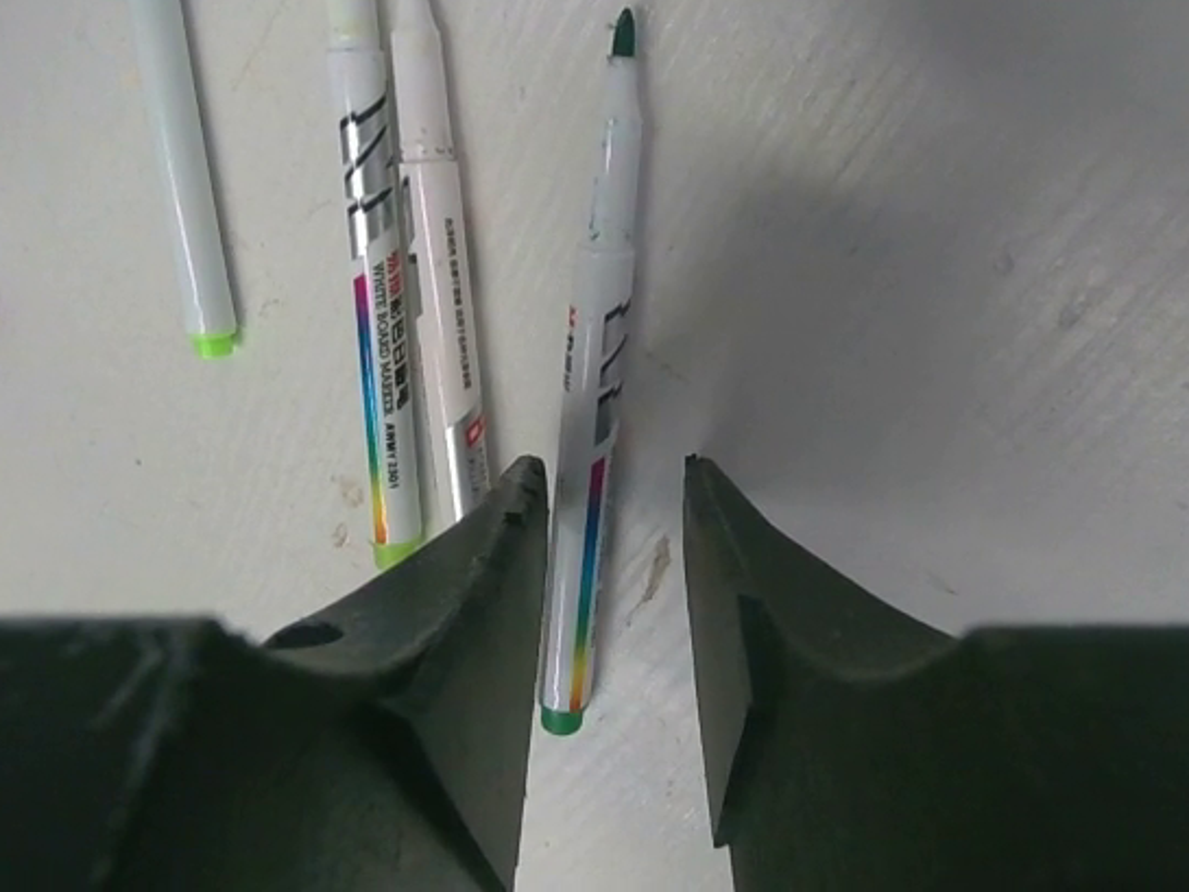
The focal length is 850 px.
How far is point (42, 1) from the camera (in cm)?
16.8
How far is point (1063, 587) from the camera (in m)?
0.136
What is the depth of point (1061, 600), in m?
0.137
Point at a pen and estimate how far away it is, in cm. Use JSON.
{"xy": [601, 308], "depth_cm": 14.2}
